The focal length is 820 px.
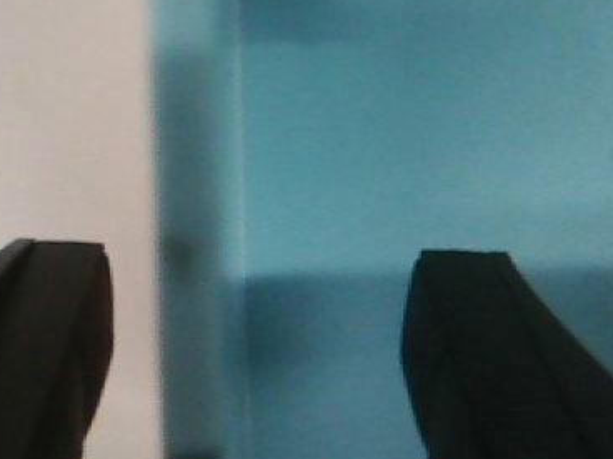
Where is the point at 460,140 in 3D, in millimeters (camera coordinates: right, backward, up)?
(35, -192, 21)

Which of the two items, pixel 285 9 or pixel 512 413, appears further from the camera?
pixel 285 9

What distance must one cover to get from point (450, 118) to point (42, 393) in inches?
5.12

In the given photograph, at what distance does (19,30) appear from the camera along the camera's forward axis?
7.29 inches

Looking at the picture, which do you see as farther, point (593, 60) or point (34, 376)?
point (593, 60)

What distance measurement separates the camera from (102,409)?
21.5 centimetres

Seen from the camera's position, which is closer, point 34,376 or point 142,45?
point 34,376

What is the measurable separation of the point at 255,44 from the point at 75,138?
0.050 metres

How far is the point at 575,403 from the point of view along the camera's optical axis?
0.086 meters

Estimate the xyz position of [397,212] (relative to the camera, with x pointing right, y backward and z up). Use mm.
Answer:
(21, -195, 4)

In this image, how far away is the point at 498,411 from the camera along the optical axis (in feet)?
0.281

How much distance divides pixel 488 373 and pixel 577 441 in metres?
0.013

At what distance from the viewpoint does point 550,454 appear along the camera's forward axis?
0.259 ft

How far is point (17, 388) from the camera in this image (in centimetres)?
8.2

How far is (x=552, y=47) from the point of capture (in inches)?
7.34

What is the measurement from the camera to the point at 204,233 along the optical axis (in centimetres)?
19.4

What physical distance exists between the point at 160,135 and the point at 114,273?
0.036 meters

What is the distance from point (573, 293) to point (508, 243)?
22mm

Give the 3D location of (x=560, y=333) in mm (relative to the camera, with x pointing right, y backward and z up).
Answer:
(29, -99, -12)

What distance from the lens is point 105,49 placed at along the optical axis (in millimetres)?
188

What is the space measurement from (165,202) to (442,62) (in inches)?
2.86
